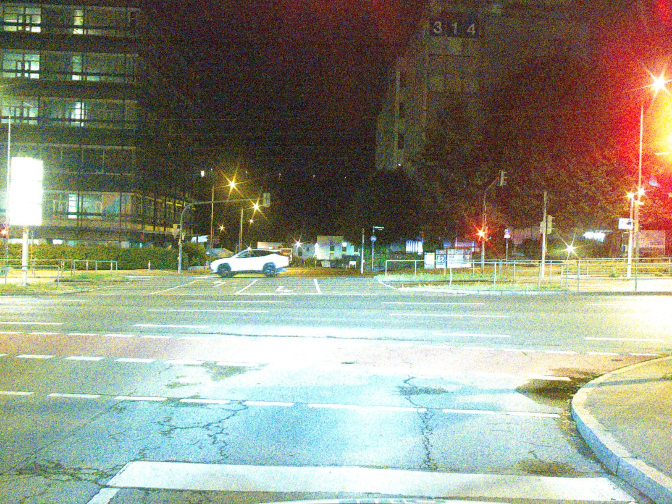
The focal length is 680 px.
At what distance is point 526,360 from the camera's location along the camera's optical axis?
1023 centimetres

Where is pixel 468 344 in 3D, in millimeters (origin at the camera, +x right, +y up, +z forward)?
(2322, -1550, 11824)

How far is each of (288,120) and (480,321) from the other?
14705mm

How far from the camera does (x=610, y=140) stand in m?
49.2

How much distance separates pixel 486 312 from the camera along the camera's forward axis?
693 inches

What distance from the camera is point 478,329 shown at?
14.0 m

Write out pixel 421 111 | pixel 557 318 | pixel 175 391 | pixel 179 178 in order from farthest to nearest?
pixel 179 178 > pixel 421 111 > pixel 557 318 > pixel 175 391

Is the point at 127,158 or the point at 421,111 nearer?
the point at 127,158

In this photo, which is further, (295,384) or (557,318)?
(557,318)

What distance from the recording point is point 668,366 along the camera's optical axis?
9482 millimetres

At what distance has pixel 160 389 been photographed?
25.2 feet

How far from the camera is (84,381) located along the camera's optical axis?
7925 millimetres

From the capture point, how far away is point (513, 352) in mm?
11016

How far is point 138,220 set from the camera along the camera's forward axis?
58.9 m

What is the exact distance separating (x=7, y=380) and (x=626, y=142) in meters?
48.5

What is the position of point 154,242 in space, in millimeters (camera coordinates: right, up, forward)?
(-16947, 819, 63834)

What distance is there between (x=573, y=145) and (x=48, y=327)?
4665cm

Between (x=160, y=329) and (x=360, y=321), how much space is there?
450 cm

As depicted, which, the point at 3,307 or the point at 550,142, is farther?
the point at 550,142

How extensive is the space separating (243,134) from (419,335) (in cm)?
2022

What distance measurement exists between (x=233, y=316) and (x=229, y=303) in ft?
13.0

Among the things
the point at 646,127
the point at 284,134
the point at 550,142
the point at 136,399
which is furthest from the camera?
the point at 550,142

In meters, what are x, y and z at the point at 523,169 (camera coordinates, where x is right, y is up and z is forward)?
(15.03, 6.29, 53.96)
